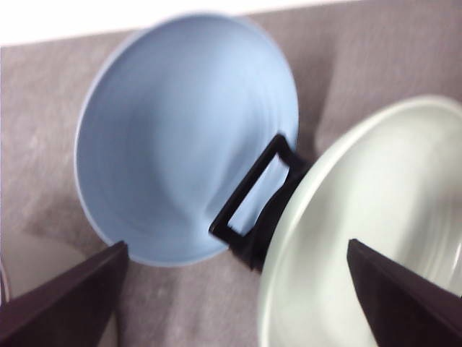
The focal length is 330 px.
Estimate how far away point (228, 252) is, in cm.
33.5
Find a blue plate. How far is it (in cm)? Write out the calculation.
Position in the image: (186, 104)
Opposite edges: (107, 242), (253, 24)
Size in the image = sqrt((253 - 107)**2 + (242 - 24)**2) = 262 px
True size ~ 19.2 cm
Depth = focal length * true size / size in the image = 330 * 19.2 / 262 = 24.2 cm
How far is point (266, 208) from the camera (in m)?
0.313
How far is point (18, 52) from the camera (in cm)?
60.4
